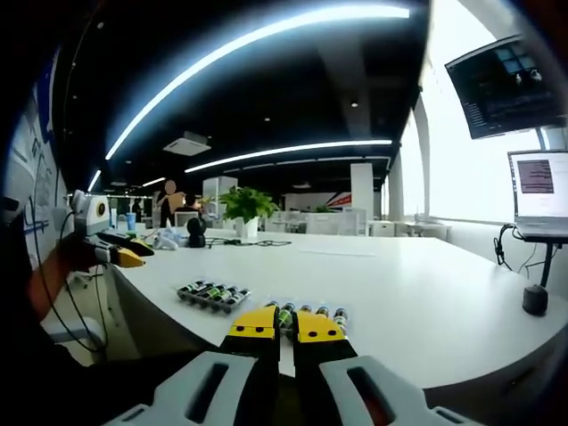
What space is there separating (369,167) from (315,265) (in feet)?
18.11

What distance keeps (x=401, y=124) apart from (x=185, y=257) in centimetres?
424.0

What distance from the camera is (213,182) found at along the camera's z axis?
5.90m

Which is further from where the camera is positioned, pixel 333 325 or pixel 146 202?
pixel 146 202

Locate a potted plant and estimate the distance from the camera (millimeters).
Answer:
(244, 208), 1115 millimeters

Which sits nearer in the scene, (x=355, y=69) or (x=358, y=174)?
(x=355, y=69)

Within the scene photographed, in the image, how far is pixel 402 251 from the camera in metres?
0.63

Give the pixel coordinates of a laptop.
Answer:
[541, 191]

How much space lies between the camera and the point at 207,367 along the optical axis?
0.05 meters

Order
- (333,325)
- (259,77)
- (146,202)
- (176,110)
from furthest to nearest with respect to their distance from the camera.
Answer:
(146,202) > (176,110) > (259,77) > (333,325)

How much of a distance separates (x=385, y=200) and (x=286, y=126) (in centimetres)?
372.0

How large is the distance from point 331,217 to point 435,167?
4.719 feet

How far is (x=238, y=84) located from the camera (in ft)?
7.69

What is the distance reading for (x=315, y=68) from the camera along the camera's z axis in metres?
2.01

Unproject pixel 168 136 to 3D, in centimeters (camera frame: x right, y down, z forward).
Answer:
(-280.0, -183.8, 363.7)

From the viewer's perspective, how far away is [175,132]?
352.3 cm

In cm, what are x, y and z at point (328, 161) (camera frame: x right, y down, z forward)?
(132.9, -155.0, 541.1)

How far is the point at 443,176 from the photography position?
4.648 ft

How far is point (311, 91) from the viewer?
2.54 meters
